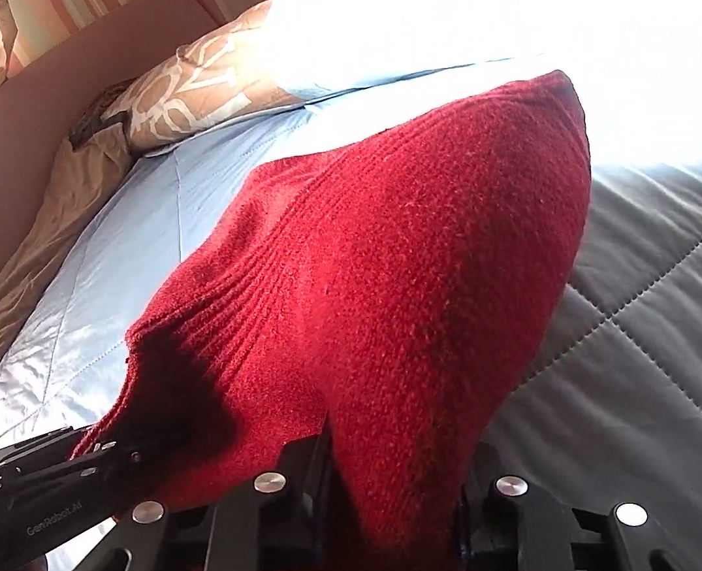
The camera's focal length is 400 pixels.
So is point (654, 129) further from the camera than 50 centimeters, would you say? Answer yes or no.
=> No
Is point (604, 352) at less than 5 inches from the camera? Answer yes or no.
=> No
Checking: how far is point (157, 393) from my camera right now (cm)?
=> Maybe 16.0 centimeters.
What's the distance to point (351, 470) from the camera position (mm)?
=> It's roughly 88 millimeters from the lens.
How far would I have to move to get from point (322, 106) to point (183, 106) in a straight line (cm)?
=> Just about 31.9 centimeters.
